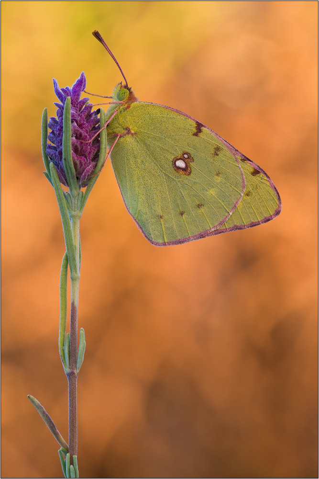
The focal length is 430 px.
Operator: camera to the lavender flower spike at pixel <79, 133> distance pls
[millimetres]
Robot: The camera is separated from the lavender flower spike at pixel <79, 133> by 56 millimetres.
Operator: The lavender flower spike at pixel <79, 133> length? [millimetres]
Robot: Along its longest axis, the lavender flower spike at pixel <79, 133> measures 15 millimetres.
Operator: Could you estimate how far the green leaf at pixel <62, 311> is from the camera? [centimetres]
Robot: The range from the camera to the green leaf at pixel <62, 311> is 5.8 centimetres.
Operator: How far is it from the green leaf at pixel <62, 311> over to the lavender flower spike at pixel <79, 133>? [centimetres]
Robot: The segment joining the green leaf at pixel <62, 311> and the lavender flower spike at pixel <79, 133> has a length of 2.4 centimetres.
